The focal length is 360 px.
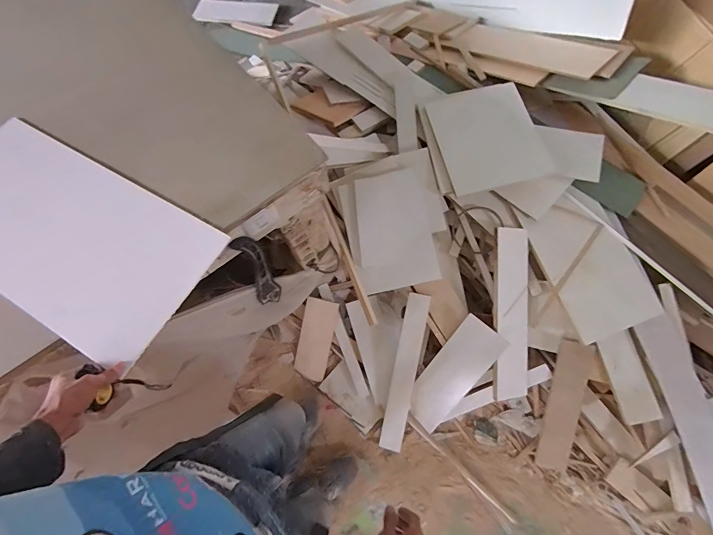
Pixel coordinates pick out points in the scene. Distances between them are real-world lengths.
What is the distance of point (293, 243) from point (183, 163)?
0.433 m

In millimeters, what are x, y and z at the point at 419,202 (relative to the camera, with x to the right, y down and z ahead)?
(205, -212, 1190)

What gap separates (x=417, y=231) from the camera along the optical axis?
3.875 ft

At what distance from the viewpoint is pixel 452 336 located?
1.185 m

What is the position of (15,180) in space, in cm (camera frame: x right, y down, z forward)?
(-70.9, -18.1, 75.7)

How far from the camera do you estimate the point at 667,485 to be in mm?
1123

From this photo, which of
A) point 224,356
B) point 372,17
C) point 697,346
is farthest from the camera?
point 372,17

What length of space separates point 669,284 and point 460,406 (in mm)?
792

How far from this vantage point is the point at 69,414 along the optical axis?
1.696 ft

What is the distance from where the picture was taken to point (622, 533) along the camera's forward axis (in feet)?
3.798

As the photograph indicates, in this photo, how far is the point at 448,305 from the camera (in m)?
1.187

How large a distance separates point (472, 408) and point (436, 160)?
0.843 metres

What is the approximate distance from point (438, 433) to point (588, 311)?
0.630 metres

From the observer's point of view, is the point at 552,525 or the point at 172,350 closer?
the point at 172,350

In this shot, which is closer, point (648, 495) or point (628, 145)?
point (648, 495)

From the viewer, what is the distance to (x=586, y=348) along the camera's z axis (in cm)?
113.3

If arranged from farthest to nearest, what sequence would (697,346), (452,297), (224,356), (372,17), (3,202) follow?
(372,17), (697,346), (452,297), (224,356), (3,202)

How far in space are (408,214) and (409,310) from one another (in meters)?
0.327

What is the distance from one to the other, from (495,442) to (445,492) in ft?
0.773

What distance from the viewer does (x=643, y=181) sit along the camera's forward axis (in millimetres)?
1274

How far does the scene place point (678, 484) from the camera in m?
1.115

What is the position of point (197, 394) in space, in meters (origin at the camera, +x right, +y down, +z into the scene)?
(-0.447, 0.355, 1.021)
